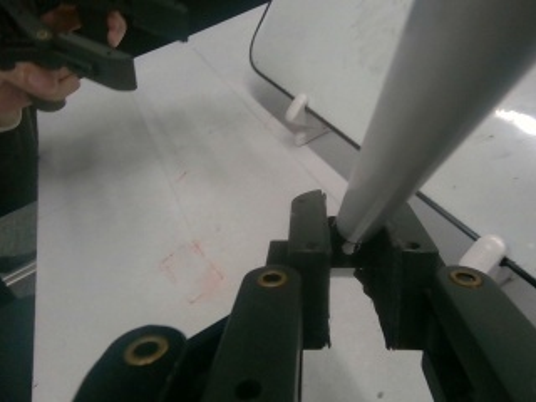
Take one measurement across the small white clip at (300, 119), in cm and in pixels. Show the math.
Real size ≈ 3.2 cm
Endpoints: (290, 104), (313, 137)
Size in pixels = √((313 - 290)² + (137 - 104)²) = 40 px
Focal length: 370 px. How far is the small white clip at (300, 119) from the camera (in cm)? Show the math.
Distance = focal length · real size / size in pixels = 370 · 3.2 / 40 = 29.6 cm
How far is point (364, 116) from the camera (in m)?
0.229
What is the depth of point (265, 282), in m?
0.071
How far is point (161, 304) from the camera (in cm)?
21.8
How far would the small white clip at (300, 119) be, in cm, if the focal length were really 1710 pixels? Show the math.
Distance = focal length · real size / size in pixels = 1710 · 3.2 / 40 = 136.8 cm
